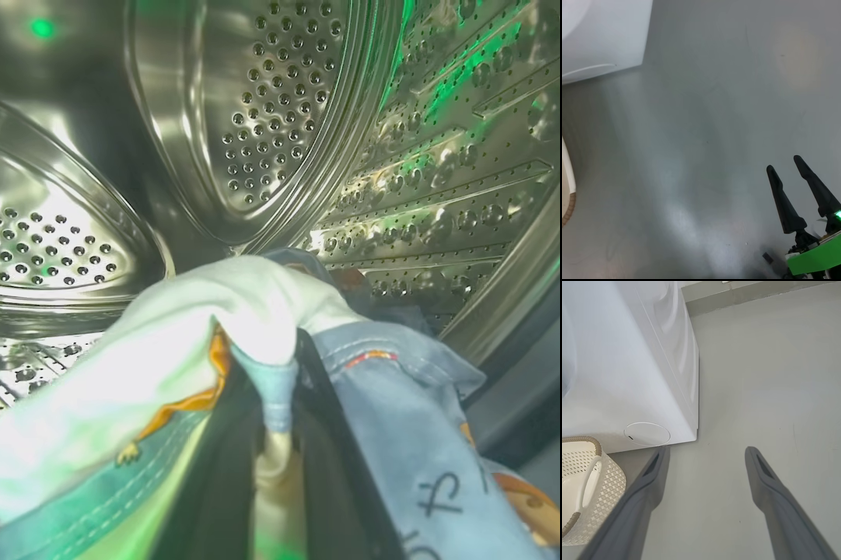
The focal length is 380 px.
Length of the straight line joining the spot at column 331, row 147 and the spot at column 409, row 141?
A: 88 millimeters
B: 21 millimeters
C: 43 millimeters

A

What's the depth of the spot at column 409, row 141 in this frame?
A: 415 millimeters
B: 142 millimeters
C: 203 millimeters
D: 290 millimeters

D

Find the depth of the spot at column 36, row 148.
A: 156 millimeters
B: 295 millimeters

B

does the spot at column 29, row 124 exceed 670 millimeters in distance from the camera
A: No
B: Yes

A

Order the spot at column 318, row 203 and the spot at column 195, row 136 by distance to the camera: which is closest?
A: the spot at column 195, row 136
B: the spot at column 318, row 203

A

distance camera the spot at column 159, row 261
A: 743 millimeters
B: 385 millimeters

B

Work out how far the spot at column 331, row 147 is from the camera's viewpoint.
A: 228 millimeters
B: 146 millimeters
C: 358 millimeters
D: 93 millimeters

C

